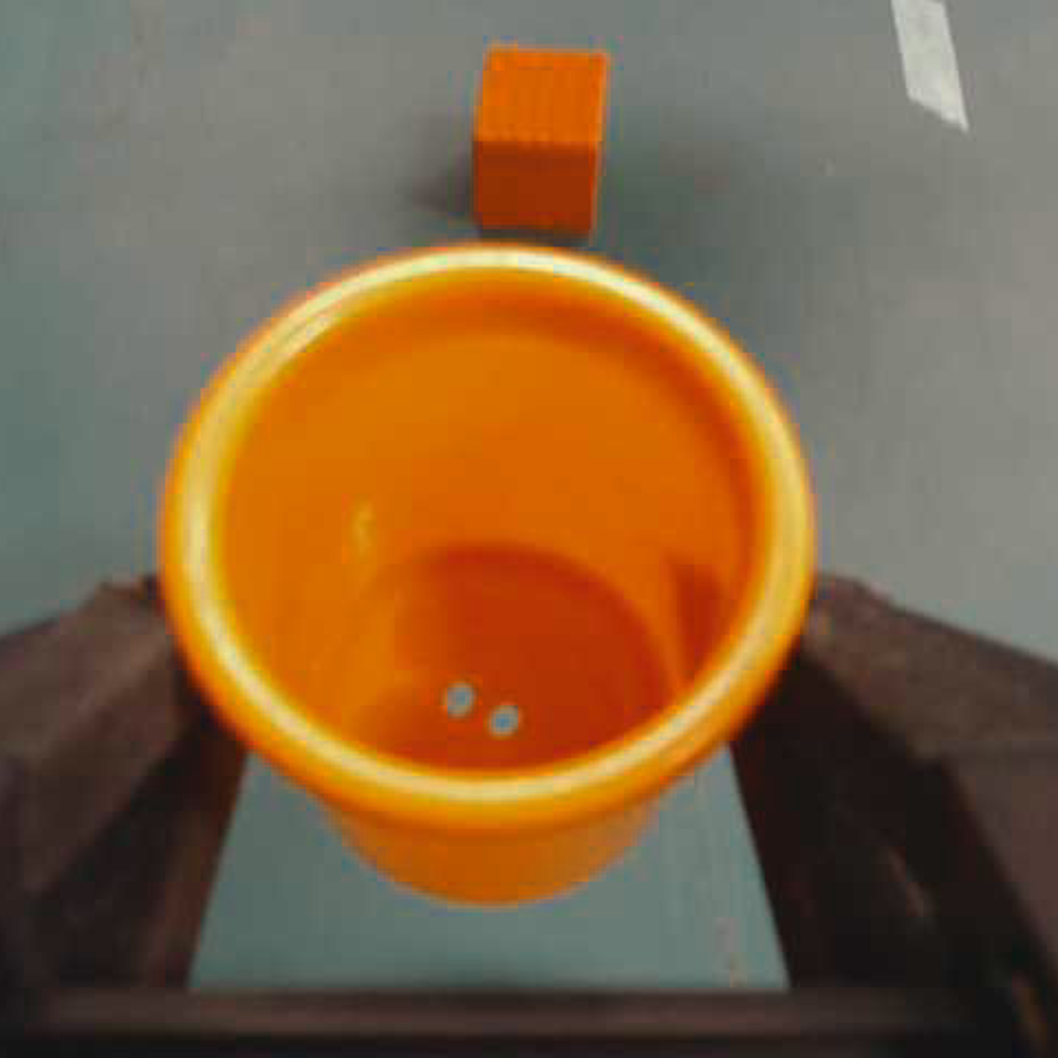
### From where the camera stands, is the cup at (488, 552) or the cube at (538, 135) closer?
the cup

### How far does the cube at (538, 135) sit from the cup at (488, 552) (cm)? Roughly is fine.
13 centimeters

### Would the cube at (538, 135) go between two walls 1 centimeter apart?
no

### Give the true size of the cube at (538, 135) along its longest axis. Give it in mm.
34 millimeters

